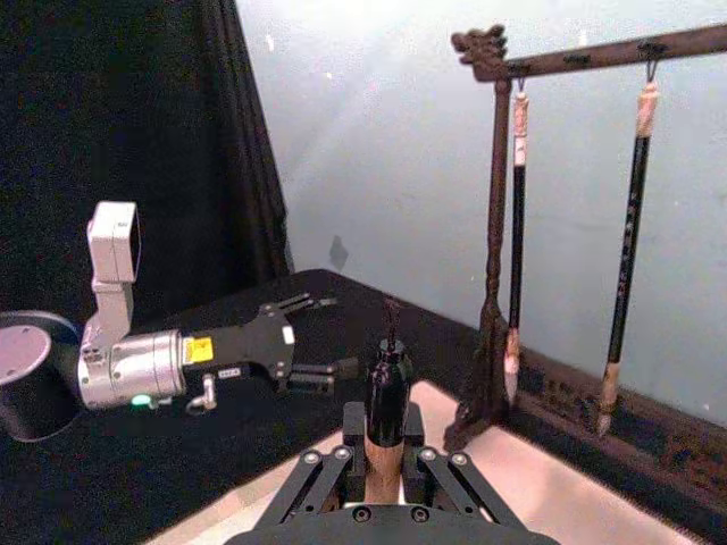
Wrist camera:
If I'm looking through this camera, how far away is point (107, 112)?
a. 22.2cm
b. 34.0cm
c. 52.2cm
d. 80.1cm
d

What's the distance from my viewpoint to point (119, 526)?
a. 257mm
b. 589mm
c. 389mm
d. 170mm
c

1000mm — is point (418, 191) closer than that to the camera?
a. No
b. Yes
b

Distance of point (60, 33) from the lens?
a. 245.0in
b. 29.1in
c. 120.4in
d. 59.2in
b

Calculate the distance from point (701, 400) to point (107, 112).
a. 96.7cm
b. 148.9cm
a

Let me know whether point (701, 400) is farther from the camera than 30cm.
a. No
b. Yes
b

